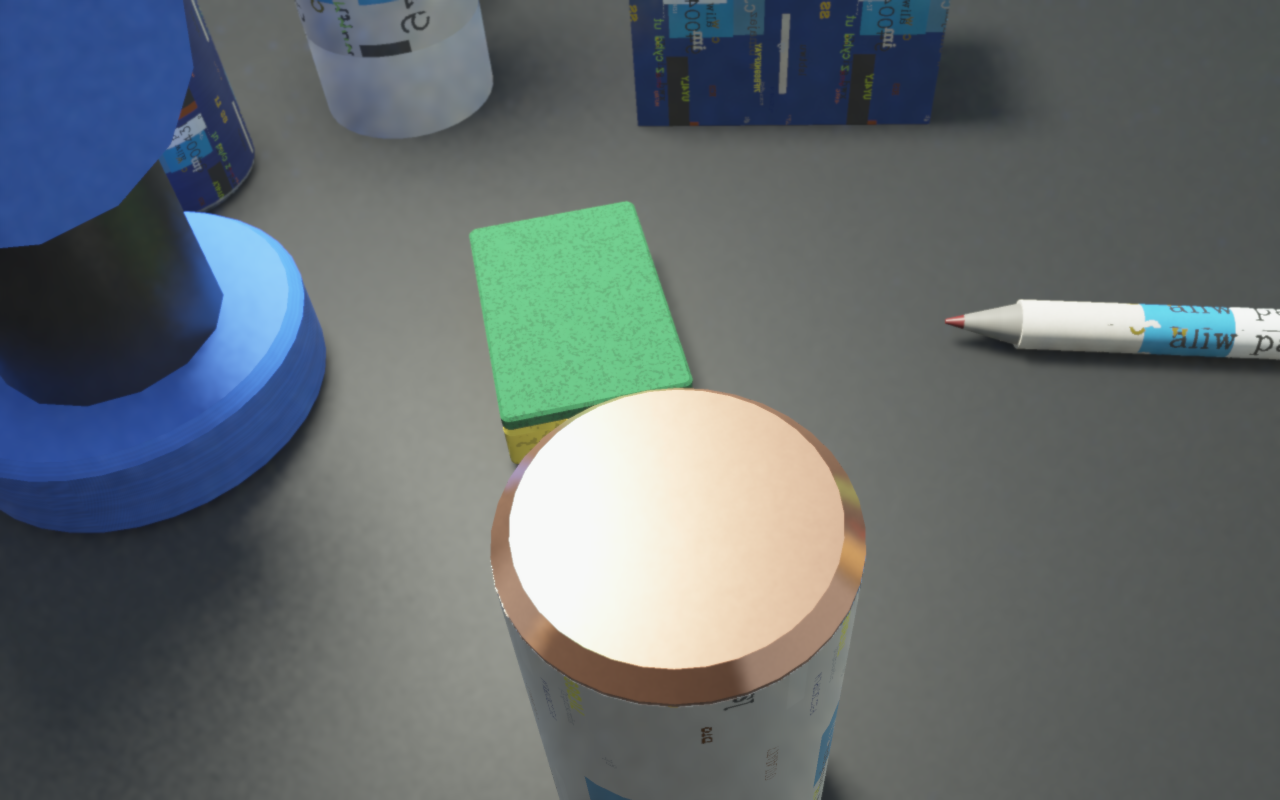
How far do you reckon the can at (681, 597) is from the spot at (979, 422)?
205 mm

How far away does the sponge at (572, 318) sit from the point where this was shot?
359 mm

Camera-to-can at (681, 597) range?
177 mm

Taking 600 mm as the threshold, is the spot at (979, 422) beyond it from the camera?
No

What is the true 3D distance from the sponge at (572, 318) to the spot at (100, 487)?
153 mm

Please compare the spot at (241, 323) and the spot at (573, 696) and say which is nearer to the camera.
The spot at (573, 696)

